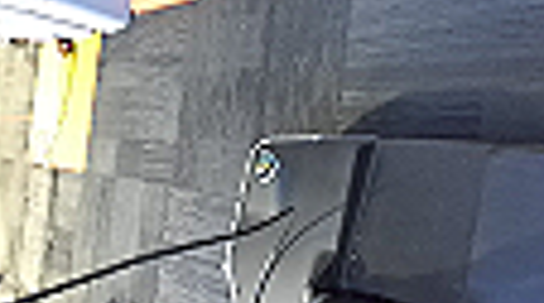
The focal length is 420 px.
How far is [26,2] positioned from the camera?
1.418 meters

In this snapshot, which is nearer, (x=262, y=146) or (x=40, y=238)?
(x=262, y=146)

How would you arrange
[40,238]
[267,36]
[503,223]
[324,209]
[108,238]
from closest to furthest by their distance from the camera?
1. [503,223]
2. [324,209]
3. [267,36]
4. [108,238]
5. [40,238]

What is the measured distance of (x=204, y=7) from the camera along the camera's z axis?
1.405 meters

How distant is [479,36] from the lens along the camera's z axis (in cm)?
85.1

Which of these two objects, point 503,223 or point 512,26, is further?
point 512,26

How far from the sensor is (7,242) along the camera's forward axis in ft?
7.418

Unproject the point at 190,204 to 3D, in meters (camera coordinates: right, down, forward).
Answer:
(-0.263, 0.171, 1.341)

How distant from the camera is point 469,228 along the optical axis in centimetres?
59.1

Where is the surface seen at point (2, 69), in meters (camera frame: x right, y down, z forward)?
(-1.705, -0.517, 2.611)

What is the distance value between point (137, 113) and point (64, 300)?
2.998ft

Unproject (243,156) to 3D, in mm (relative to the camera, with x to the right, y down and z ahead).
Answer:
(-84, 15, 1219)

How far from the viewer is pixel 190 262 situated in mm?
1309

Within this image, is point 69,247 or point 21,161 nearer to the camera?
point 69,247

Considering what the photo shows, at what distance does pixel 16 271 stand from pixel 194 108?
1.538 metres

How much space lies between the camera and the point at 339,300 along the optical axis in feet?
1.994

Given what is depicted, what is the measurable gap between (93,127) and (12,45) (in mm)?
1229

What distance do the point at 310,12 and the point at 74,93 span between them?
128.5 centimetres

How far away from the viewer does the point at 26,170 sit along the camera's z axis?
2.195m

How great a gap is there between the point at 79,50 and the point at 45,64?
34.6 cm

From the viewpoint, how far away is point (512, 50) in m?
0.809

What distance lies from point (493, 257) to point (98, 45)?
70.18 inches

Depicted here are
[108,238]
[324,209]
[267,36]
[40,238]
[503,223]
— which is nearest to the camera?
[503,223]
